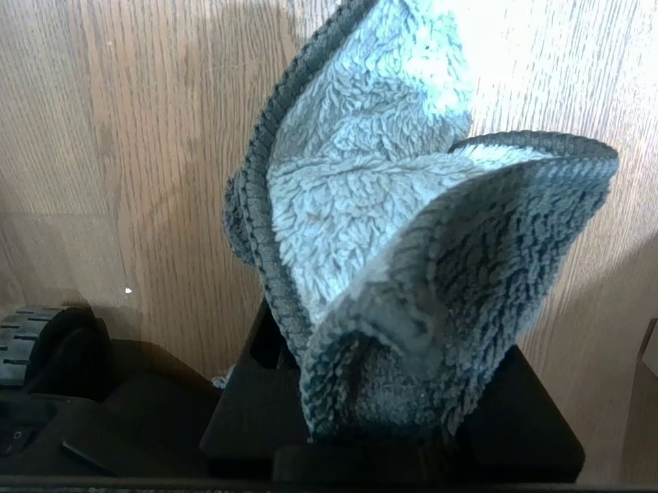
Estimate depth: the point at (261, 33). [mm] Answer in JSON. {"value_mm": 427}
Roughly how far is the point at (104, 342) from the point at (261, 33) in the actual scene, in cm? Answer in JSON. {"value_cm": 42.2}
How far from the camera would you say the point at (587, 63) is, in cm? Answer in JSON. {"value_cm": 45.0}
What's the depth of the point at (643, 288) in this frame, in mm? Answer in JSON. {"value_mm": 578}
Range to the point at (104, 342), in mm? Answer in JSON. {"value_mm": 567}
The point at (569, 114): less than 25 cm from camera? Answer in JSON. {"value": false}
